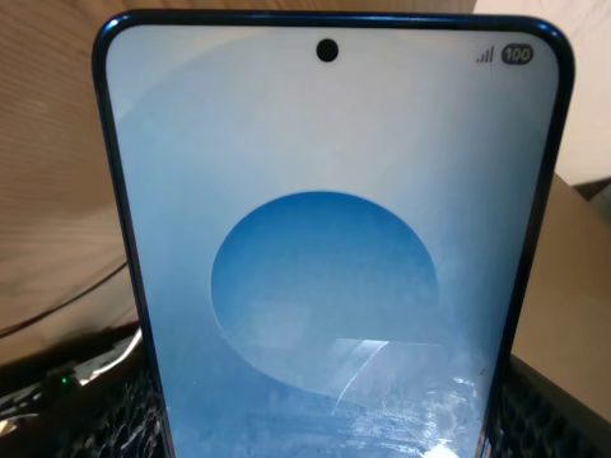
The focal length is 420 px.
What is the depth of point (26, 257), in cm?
31.7
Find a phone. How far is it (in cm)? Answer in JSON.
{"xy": [332, 141], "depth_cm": 6.9}
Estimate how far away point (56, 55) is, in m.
0.203
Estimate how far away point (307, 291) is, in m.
0.080
